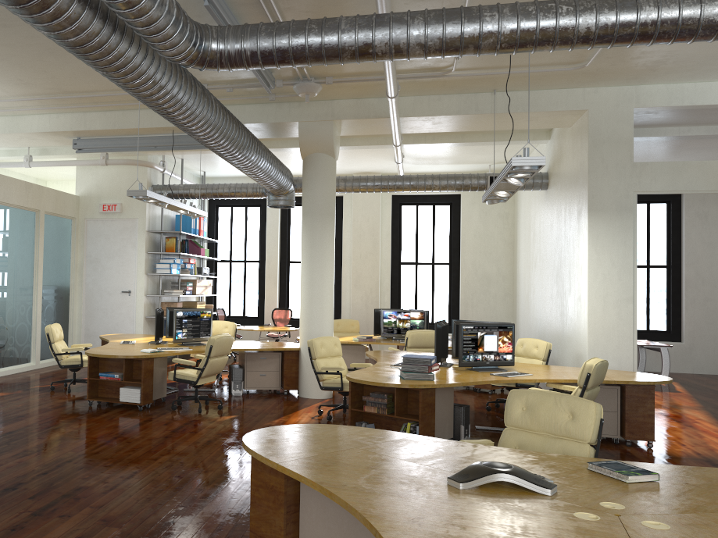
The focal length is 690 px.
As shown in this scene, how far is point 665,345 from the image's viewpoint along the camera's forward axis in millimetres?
14898

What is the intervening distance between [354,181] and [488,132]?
2451mm

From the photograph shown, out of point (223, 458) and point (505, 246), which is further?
point (505, 246)

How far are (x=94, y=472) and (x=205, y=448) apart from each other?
1.37m

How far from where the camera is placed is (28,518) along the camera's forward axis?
453cm

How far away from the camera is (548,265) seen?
12.8 m

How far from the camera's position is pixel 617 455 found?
7.85 m

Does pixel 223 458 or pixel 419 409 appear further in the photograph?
pixel 419 409

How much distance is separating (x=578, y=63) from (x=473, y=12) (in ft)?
14.3

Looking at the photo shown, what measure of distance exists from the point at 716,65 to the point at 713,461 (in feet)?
15.3

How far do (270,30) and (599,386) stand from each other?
5.58 meters

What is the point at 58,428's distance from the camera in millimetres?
7398

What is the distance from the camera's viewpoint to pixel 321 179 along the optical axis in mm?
10578

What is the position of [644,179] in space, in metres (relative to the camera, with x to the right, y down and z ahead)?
(3.66, -1.17, 9.98)

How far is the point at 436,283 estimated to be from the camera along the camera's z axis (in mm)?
24845

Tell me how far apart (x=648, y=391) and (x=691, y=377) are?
8.32 metres

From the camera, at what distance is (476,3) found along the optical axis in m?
6.99

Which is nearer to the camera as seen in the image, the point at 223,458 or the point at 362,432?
the point at 362,432

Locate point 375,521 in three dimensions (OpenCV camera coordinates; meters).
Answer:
(0.06, 1.01, 2.85)

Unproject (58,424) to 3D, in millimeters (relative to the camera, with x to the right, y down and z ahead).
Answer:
(-3465, 1823, 7597)

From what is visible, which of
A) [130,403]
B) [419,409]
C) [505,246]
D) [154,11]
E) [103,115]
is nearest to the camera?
[154,11]

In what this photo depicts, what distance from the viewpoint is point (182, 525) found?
4.67 m

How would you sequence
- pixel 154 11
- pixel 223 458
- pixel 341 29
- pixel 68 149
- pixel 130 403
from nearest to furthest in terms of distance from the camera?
1. pixel 154 11
2. pixel 341 29
3. pixel 223 458
4. pixel 130 403
5. pixel 68 149
